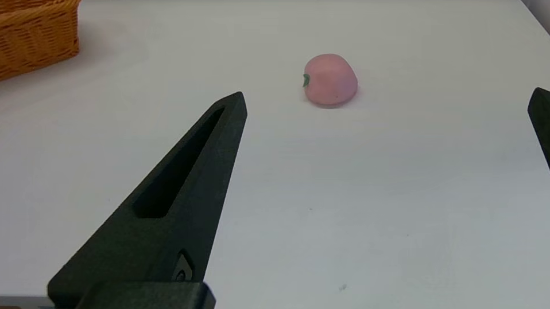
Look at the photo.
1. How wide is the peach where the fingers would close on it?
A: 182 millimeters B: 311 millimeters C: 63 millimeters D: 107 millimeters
C
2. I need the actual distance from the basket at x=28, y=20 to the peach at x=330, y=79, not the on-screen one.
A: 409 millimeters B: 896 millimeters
A
